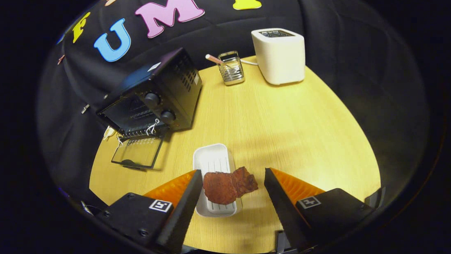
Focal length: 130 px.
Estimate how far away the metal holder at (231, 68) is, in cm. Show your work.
Real size ~ 7.6 cm
Edges: (219, 71), (241, 65)
Size in the image = sqrt((241 - 219)**2 + (71 - 65)**2) = 23 px
Depth = focal length * real size / size in the image = 130 * 7.6 / 23 = 43.0 cm
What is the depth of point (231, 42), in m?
0.638
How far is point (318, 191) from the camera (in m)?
0.077
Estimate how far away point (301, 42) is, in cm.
26.4
